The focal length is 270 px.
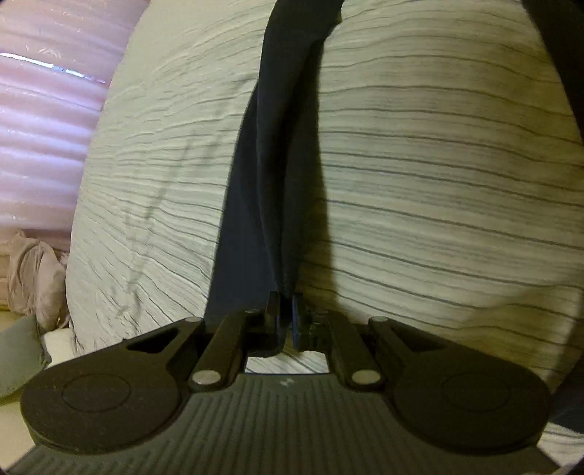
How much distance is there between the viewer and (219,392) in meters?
0.057

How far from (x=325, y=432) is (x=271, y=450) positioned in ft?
0.039

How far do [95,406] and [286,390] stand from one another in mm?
48

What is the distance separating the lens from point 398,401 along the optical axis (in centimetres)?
5.1

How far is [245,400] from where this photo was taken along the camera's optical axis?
55 mm

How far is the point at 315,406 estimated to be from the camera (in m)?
0.053

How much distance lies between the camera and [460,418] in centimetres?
4.1

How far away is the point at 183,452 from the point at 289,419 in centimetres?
2.4

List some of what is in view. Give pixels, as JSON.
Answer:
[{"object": "crumpled pale pink cloth", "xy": [33, 281]}, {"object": "dark navy garment", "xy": [277, 164]}]

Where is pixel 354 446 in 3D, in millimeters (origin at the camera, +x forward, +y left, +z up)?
(41, -13, -42)

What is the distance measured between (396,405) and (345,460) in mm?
20

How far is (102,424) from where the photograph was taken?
38 mm

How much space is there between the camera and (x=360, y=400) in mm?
54

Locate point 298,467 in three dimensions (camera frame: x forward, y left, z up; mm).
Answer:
(36, -2, -42)

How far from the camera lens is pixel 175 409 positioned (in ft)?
0.160
